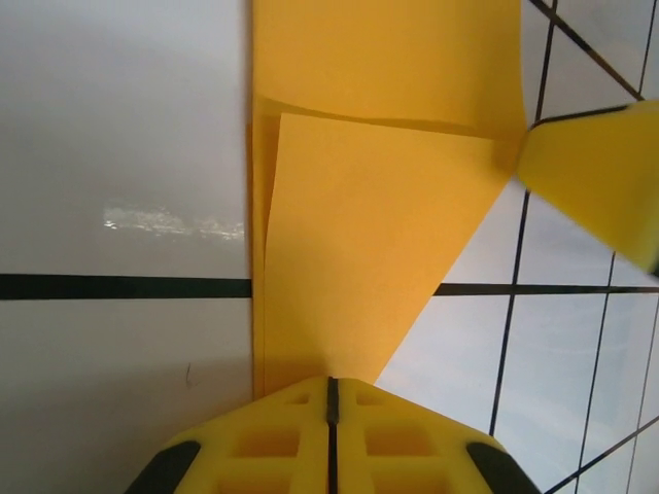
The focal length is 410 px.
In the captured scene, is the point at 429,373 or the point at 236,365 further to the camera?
the point at 429,373

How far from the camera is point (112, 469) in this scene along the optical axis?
72 millimetres

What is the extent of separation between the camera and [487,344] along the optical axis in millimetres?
145

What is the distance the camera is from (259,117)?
0.266ft

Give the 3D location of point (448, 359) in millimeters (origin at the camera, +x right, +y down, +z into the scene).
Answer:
(39, 36, 131)

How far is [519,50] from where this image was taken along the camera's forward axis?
0.13 m

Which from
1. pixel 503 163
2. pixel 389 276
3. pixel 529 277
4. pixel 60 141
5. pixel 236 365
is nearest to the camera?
pixel 60 141

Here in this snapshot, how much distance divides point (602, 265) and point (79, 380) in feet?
0.74

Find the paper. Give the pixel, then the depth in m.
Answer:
(360, 237), 0.100 m

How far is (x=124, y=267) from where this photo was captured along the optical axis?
0.228ft

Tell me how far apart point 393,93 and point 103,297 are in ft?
0.26

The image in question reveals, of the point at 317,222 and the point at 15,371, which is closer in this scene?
the point at 15,371

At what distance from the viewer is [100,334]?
6.9 centimetres

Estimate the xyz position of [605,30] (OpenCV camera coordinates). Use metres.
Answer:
(0.120, -0.094, 0.174)

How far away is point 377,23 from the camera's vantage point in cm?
9.7

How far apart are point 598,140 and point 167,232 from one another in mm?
93

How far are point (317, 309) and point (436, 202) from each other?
0.155ft

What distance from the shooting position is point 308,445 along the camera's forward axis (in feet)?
0.21
